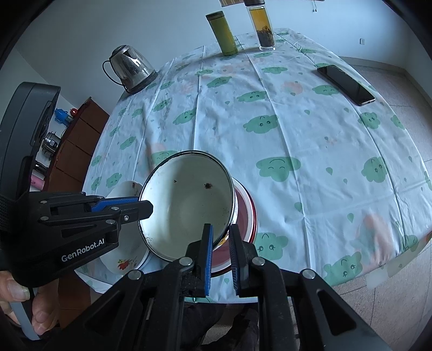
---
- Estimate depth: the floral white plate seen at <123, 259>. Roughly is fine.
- roughly 25 cm
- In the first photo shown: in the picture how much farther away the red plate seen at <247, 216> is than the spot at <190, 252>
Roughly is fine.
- roughly 7 cm
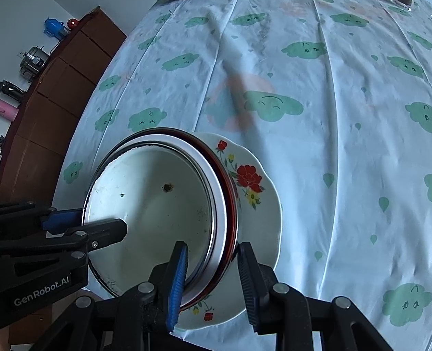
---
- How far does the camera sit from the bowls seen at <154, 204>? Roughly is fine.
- roughly 17 cm
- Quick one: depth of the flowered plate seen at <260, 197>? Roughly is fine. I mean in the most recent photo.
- roughly 15 cm
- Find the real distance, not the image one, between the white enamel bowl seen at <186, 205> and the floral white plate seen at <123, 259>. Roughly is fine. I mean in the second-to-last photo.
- roughly 19 cm
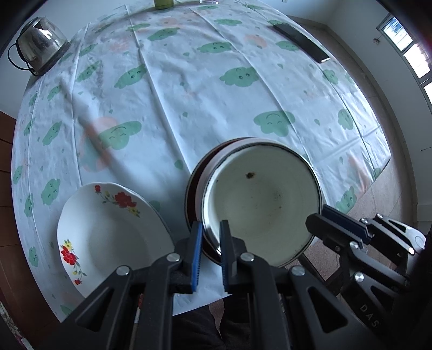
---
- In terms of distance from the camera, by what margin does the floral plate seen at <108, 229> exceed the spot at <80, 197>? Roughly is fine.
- roughly 3 cm
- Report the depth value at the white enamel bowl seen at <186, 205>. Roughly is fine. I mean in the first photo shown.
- roughly 18 cm
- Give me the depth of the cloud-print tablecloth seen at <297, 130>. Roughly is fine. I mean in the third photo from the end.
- roughly 26 cm
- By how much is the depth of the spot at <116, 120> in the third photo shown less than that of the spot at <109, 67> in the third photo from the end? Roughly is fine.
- 116 cm
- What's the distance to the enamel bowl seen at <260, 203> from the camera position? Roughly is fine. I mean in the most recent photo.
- roughly 17 cm
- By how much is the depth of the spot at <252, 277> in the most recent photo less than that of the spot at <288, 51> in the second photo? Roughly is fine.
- 18 cm
